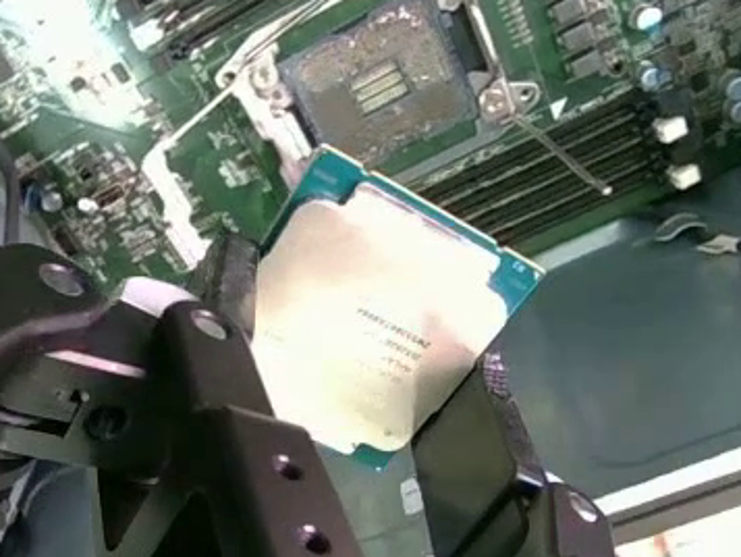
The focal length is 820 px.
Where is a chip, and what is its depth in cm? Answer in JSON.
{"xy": [382, 86], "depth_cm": 29.9}
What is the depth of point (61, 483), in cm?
39.3
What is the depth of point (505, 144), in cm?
31.1
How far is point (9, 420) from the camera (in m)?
0.102
